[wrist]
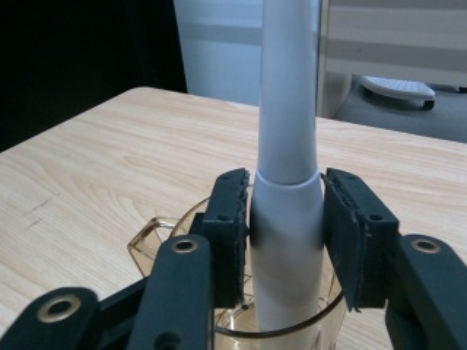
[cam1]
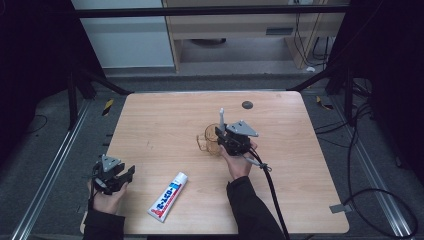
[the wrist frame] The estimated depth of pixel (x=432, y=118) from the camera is 1448 mm.
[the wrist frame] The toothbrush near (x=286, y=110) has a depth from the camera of 77 mm.
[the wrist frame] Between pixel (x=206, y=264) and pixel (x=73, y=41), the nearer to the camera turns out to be pixel (x=206, y=264).
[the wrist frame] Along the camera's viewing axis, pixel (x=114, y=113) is 490 mm out.
